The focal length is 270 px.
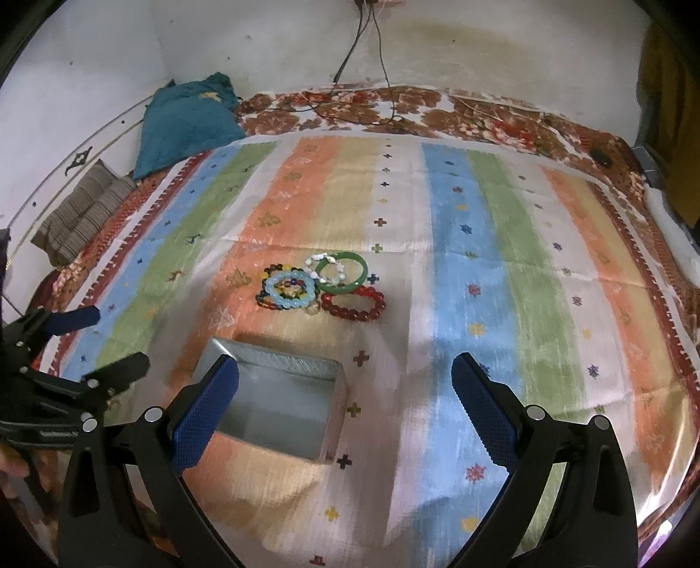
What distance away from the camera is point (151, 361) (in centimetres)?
28.8

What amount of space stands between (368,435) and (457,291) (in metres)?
0.211

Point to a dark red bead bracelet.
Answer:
[355,305]

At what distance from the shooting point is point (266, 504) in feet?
0.624

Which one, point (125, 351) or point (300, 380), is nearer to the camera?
point (300, 380)

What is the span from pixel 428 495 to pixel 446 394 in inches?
4.34

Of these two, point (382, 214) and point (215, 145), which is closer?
point (382, 214)

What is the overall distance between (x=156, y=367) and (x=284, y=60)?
1.075 meters

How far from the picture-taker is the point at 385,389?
10.47 inches

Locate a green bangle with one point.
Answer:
(342,272)

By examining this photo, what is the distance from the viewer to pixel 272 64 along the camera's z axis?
2.469ft

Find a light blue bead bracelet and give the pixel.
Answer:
(290, 291)

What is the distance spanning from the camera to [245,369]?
28.4 cm

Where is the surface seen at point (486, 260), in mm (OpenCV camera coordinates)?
(204, -37, 362)

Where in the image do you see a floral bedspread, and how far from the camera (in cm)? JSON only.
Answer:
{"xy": [481, 118], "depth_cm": 65.9}

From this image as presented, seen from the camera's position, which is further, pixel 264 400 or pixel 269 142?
pixel 269 142

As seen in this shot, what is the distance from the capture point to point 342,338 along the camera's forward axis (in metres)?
0.310

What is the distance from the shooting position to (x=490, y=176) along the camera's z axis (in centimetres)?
50.5

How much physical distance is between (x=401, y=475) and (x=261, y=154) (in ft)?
2.355

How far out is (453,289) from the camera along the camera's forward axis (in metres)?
0.337

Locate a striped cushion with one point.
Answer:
(83, 219)

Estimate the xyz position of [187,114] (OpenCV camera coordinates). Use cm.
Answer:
(-52.8, -56.0, 62.7)
